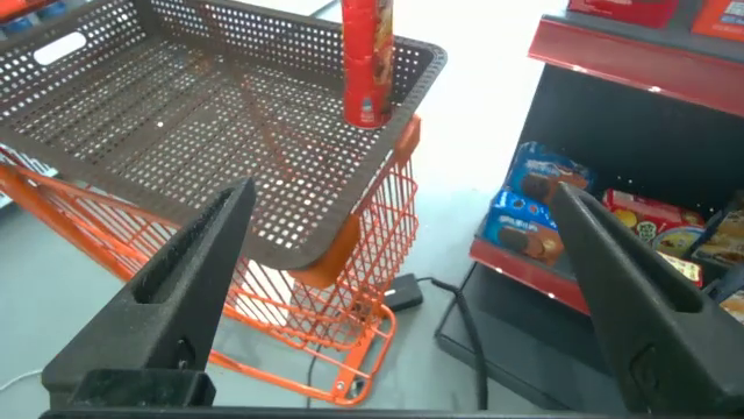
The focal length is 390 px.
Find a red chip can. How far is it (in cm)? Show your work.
Position in the image: (367, 58)
Edges: (343, 64), (392, 64)
Span in the image = 392 − 343 = 49 px
Actual span ≈ 5.4 cm
Depth = focal length × actual span / span in the image = 390 × 5.4 / 49 = 43.0 cm
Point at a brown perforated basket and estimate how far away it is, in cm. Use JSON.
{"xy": [174, 129], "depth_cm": 46.7}
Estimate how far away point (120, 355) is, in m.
0.069
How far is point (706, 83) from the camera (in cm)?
36.3
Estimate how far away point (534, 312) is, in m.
0.979
